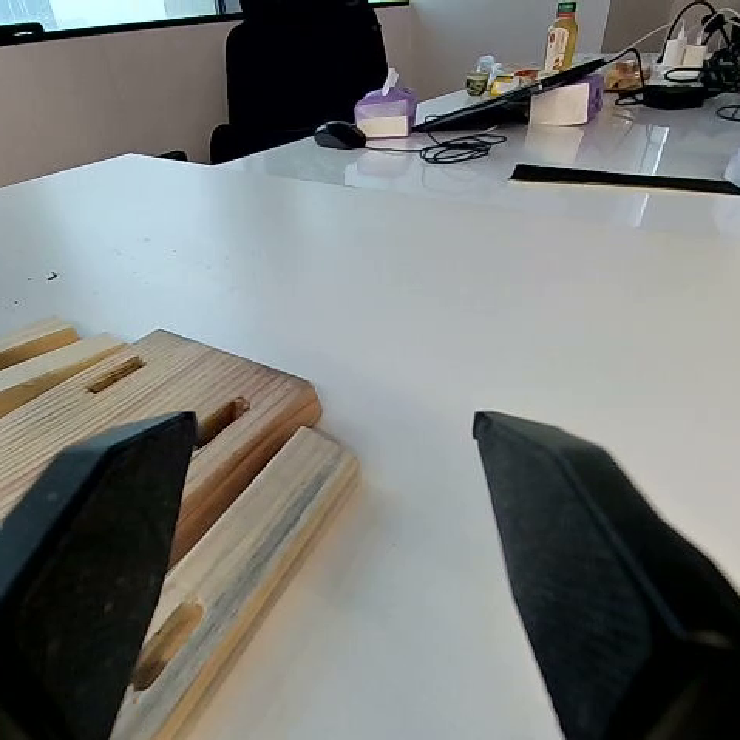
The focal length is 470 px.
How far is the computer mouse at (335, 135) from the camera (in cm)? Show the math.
Physical size ~ 9.4 cm
Edge pixels: (314, 135), (365, 135)
Size in pixels = 365 - 314 = 51 px
Distance from the camera = focal length * physical size / size in pixels = 470 * 9.4 / 51 = 86.6 cm
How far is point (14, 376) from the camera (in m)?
0.284
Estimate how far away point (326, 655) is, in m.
0.161
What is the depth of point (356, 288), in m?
0.390
